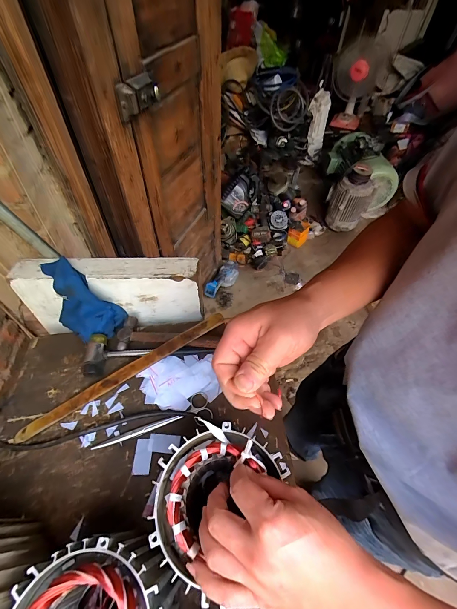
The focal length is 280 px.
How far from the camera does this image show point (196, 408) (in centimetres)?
47.7

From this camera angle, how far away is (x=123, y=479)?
41.6cm

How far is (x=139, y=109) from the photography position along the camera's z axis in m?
0.56

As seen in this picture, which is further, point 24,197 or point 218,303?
point 218,303

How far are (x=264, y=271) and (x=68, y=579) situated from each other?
139.2 cm

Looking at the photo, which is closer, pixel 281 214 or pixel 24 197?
pixel 24 197

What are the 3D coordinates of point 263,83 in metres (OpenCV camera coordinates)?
(0.147, -0.926, 1.170)

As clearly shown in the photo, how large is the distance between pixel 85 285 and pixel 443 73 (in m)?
1.81

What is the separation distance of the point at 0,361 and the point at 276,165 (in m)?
1.37

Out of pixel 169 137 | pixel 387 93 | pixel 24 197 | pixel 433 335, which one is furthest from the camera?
pixel 387 93

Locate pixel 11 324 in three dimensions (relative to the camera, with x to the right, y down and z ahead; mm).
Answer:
(-522, 48, 671)

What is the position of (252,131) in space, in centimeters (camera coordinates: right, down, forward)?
(12.1, -88.4, 142.9)

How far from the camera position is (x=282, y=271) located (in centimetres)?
153.6

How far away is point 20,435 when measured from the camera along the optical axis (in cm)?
43.7

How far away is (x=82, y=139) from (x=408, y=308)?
26.03 inches

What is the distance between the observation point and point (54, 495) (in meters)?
0.40

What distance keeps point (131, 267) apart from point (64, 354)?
20.8 centimetres

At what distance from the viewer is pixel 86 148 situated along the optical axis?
591mm

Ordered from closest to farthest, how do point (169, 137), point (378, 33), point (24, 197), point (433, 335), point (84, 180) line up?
point (433, 335)
point (24, 197)
point (84, 180)
point (169, 137)
point (378, 33)

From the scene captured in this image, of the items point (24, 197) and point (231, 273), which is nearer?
point (24, 197)

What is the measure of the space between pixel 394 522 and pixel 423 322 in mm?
272

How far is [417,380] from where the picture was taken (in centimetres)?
26.3

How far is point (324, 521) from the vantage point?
8.75 inches
